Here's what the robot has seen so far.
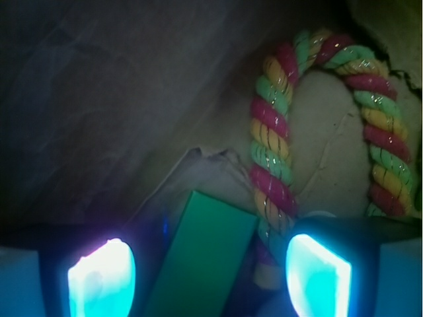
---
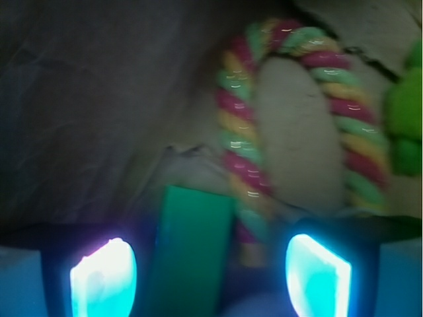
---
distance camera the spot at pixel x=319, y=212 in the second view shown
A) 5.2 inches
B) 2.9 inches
A) 5.2 inches
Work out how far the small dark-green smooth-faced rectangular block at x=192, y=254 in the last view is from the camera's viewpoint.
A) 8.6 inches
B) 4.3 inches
B) 4.3 inches
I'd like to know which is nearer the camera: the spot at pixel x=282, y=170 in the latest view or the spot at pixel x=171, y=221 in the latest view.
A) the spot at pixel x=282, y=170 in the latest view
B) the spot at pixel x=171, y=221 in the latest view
B) the spot at pixel x=171, y=221 in the latest view
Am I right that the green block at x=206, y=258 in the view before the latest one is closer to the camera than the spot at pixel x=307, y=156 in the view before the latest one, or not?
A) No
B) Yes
B) Yes
